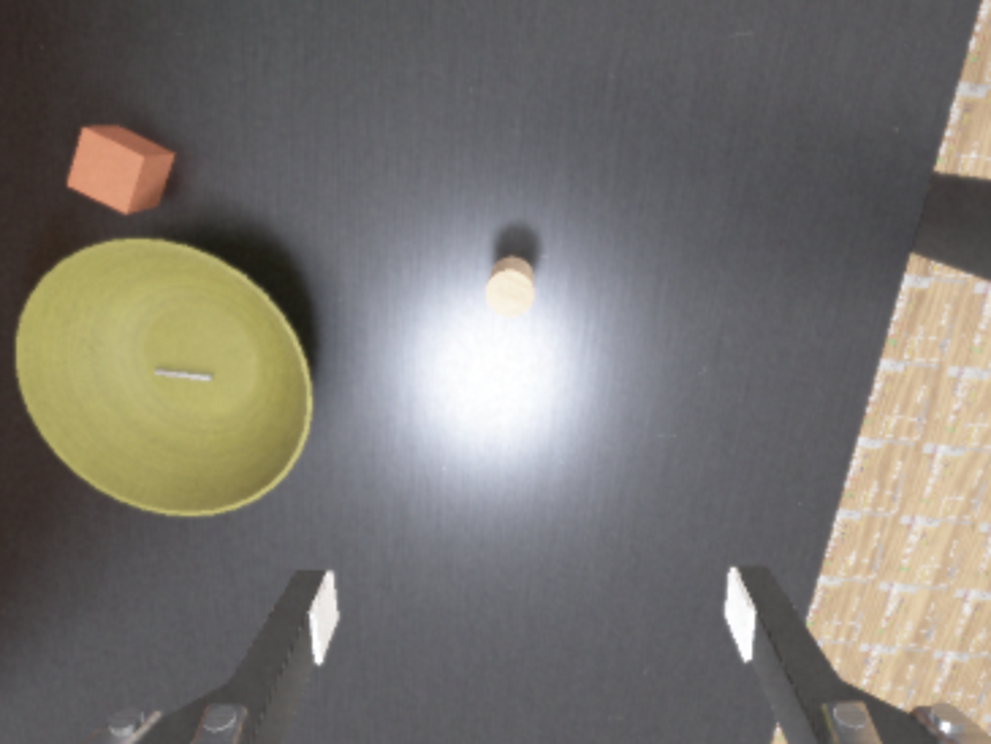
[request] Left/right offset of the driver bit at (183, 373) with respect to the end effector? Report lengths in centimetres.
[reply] 24 cm to the left
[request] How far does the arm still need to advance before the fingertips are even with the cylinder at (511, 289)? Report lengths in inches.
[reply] ~11 in
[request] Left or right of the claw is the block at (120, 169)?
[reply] Left
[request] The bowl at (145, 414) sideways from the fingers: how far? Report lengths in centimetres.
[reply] 27 cm to the left
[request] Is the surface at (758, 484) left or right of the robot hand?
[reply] Right
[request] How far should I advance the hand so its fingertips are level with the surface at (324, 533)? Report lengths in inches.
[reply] ~13 in
